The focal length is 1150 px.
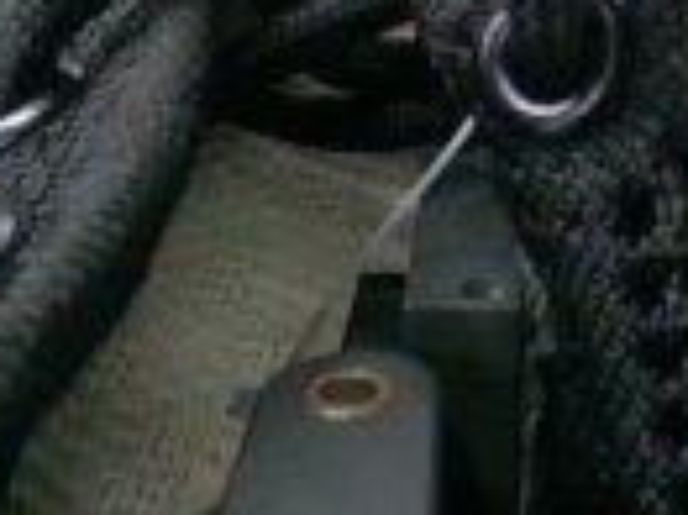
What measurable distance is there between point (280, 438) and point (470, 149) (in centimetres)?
3.0

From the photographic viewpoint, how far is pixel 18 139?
0.278 feet

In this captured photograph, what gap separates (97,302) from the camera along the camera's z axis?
0.074m

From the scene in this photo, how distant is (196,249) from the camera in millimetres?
101

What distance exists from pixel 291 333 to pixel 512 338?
0.032 m

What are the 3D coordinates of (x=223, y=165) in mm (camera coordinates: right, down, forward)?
(-10, -8, 100)

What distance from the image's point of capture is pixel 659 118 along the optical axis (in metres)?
0.078

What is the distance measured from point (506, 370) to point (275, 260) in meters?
0.032

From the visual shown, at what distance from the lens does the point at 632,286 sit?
75 millimetres

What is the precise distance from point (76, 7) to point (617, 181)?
0.041m

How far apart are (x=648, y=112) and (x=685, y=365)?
0.058 ft

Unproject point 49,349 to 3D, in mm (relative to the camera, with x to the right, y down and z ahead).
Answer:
(-17, 5, 72)

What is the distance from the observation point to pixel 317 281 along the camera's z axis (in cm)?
10.4

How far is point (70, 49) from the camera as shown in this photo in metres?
0.089

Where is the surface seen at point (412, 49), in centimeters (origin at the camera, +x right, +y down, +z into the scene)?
(0.6, -1.7, 9.1)

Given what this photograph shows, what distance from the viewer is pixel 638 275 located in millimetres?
75

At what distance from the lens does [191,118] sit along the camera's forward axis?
82 millimetres
